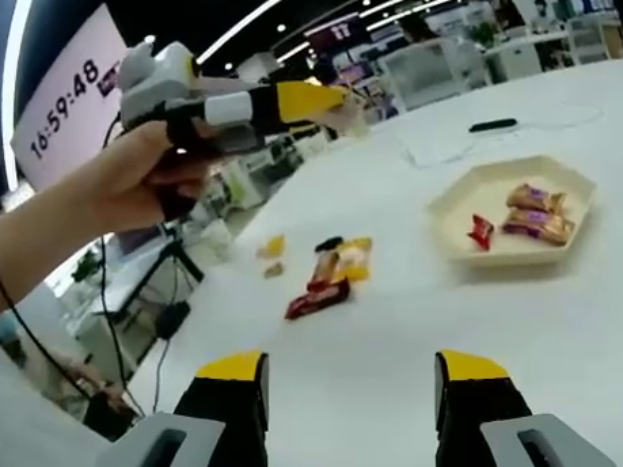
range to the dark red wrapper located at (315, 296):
36 cm
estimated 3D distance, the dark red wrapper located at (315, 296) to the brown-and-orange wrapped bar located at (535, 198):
29 cm
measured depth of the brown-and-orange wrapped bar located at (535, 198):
25 cm
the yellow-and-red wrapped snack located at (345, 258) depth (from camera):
39 cm
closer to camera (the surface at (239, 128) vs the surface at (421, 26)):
the surface at (239, 128)
